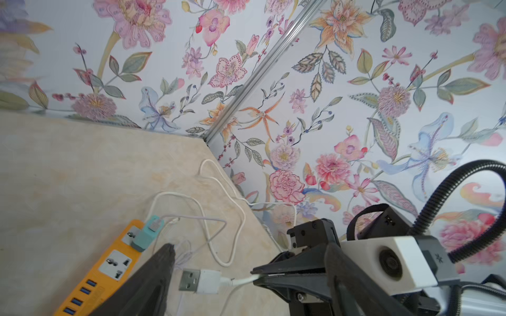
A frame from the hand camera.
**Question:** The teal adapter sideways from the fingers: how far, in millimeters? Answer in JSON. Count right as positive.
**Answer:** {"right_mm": -172}

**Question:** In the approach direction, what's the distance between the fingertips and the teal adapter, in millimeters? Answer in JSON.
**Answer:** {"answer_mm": 147}

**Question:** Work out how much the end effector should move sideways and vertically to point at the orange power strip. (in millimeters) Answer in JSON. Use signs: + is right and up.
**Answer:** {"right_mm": -213, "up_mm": -177}

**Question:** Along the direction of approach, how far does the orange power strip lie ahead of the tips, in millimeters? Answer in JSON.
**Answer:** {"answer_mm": 104}

